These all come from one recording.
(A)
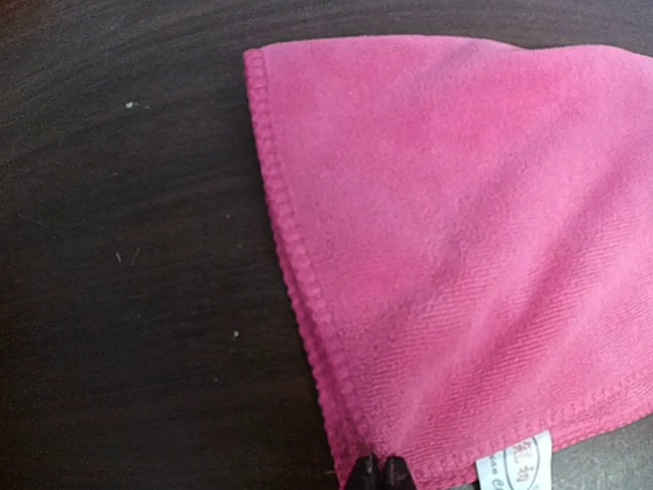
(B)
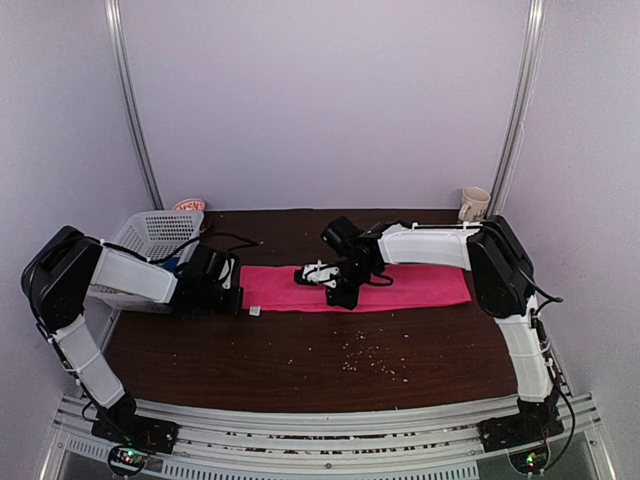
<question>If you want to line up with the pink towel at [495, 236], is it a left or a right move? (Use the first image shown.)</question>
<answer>Right</answer>
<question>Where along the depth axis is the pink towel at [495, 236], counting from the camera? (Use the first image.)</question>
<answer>About 11.2 cm</answer>
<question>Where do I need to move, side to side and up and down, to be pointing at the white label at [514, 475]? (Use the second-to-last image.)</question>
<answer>Right 4.0 cm; down 1.1 cm</answer>
